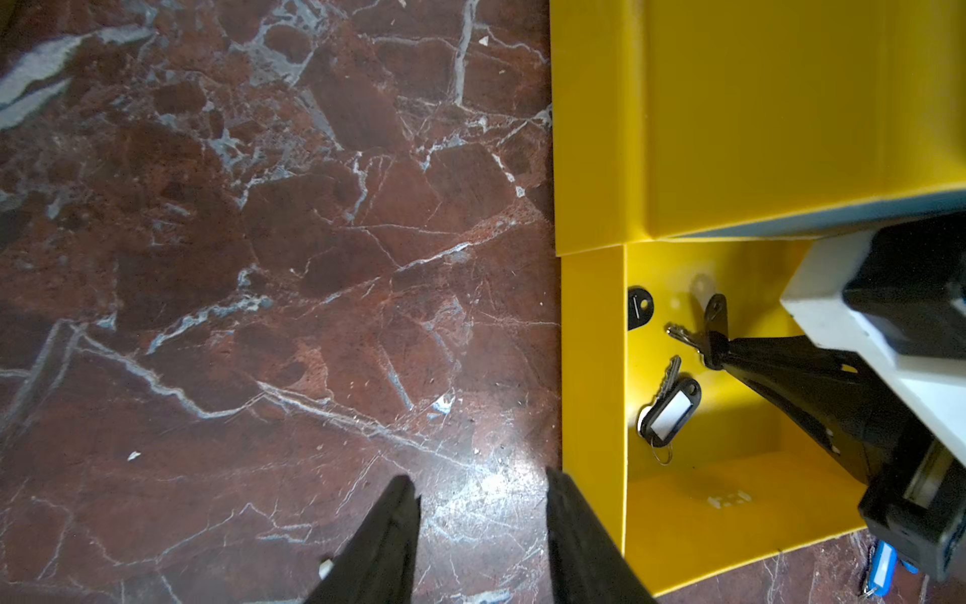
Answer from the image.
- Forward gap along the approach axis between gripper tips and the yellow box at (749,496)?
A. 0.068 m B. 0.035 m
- A.
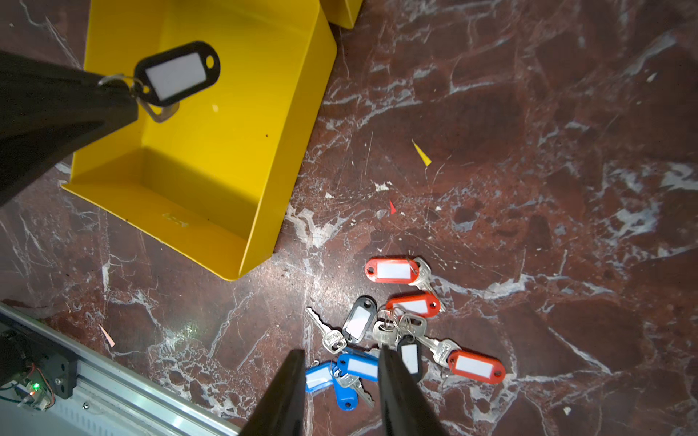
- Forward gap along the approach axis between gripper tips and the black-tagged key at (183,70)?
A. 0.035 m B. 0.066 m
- B.
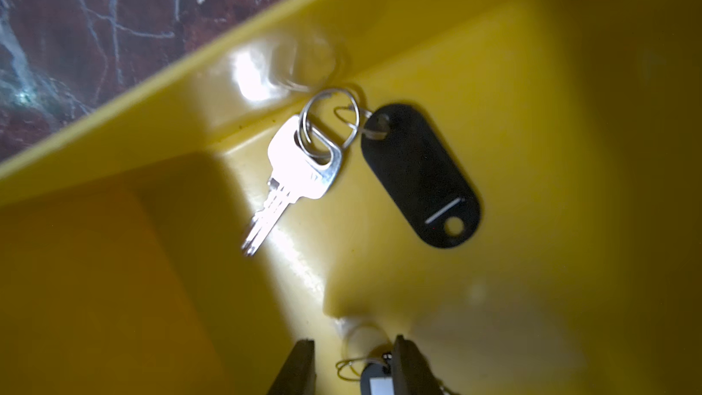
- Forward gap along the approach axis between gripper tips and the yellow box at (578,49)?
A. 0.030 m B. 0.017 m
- A.
